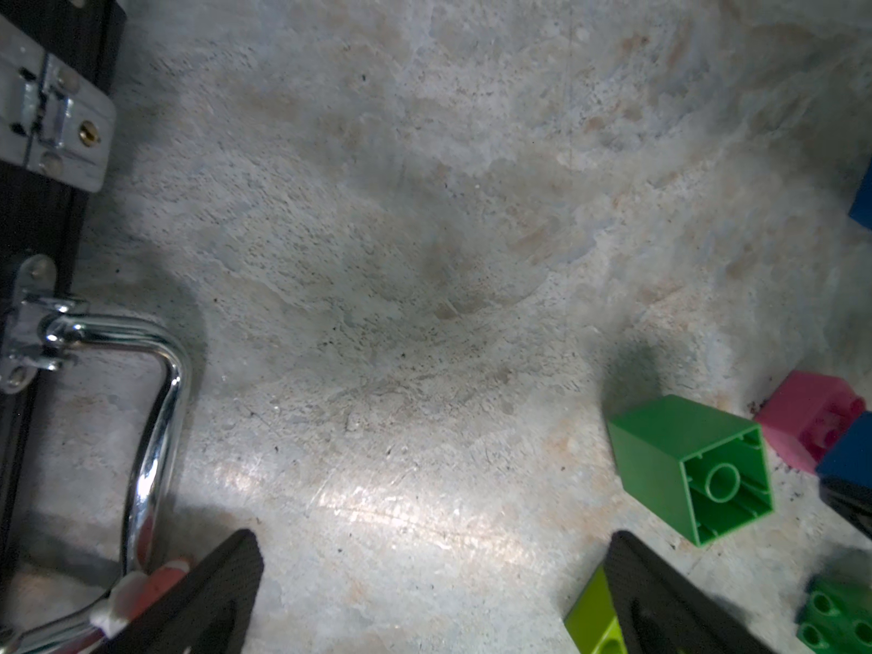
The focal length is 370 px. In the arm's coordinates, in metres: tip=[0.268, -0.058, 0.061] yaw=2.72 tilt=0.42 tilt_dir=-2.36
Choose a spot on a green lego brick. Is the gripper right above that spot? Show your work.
Green lego brick: pixel (688, 450)
Where the gripper would land: (412, 454)
Gap right in the picture ≈ 0.090 m
Gap up in the picture ≈ 0.011 m
Picture right, in the arm's axes = (cos(yaw), sin(yaw)) = (cos(2.72), sin(2.72)) = (-0.912, 0.409)
Picture up, in the arm's axes = (-sin(yaw), cos(yaw)) = (-0.409, -0.912)
Move = gap right × picture right + gap up × picture up = 0.090 × (-0.912, 0.409) + 0.011 × (-0.409, -0.912) = (-0.087, 0.027) m
Target = tip + move = (0.268, -0.058) + (-0.087, 0.027) = (0.181, -0.031) m
Length of the move = √((-0.087)² + 0.027²) = 0.091 m
Lined up (within 0.02 m)? 0.091 ≥ 0.02, so no
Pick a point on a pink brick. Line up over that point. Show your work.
Pink brick: pixel (811, 410)
Where the gripper would land: (412, 454)
Gap right in the picture ≈ 0.171 m
Gap up in the picture ≈ 0.013 m
Picture right, in the arm's axes = (cos(yaw), sin(yaw)) = (cos(2.72), sin(2.72)) = (-0.912, 0.409)
Picture up, in the arm's axes = (-sin(yaw), cos(yaw)) = (-0.409, -0.912)
Move = gap right × picture right + gap up × picture up = 0.171 × (-0.912, 0.409) + 0.013 × (-0.409, -0.912) = (-0.161, 0.058) m
Target = tip + move = (0.268, -0.058) + (-0.161, 0.058) = (0.107, 0.000) m
Length of the move = √((-0.161)² + 0.058²) = 0.171 m
Lined up already (within 0.02 m)? 0.171 ≥ 0.02, so no
